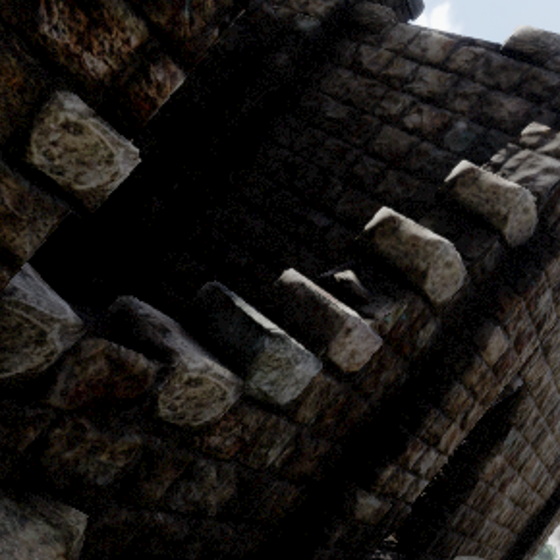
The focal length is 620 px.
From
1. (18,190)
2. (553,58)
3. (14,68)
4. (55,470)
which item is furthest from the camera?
(553,58)

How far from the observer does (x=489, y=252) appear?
17.8ft

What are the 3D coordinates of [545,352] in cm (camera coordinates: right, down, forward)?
(366, 100, 799)

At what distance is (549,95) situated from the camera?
6.87 meters

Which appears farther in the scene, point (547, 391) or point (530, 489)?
point (530, 489)

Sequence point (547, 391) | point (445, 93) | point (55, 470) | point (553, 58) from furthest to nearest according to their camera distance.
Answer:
point (547, 391), point (445, 93), point (553, 58), point (55, 470)

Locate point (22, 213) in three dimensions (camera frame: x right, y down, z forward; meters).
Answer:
(-0.89, -0.22, 2.39)

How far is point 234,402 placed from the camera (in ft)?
13.7

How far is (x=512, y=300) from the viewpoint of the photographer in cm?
564

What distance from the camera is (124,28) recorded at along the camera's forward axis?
2.30 m

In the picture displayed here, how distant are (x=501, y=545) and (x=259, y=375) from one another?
10.3 m

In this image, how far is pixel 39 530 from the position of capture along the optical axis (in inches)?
125

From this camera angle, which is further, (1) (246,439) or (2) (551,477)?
(2) (551,477)

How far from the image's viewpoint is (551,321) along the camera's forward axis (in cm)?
646

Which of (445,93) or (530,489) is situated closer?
(445,93)

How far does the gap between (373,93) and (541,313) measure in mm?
3817

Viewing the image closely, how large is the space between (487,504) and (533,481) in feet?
6.39

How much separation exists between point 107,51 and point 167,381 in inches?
77.2

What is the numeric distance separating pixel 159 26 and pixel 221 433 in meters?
2.71

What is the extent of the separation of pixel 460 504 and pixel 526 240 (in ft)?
16.5

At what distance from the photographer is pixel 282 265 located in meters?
7.73

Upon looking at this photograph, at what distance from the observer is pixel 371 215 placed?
24.2 feet

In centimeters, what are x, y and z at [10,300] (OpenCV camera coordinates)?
(-112, 10, 286)
